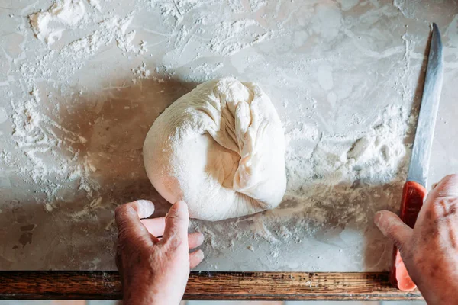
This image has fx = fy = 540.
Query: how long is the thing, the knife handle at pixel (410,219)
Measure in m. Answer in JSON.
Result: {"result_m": 0.129}
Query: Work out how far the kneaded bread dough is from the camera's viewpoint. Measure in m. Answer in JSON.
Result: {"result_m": 0.621}
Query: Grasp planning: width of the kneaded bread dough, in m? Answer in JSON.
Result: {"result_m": 0.158}
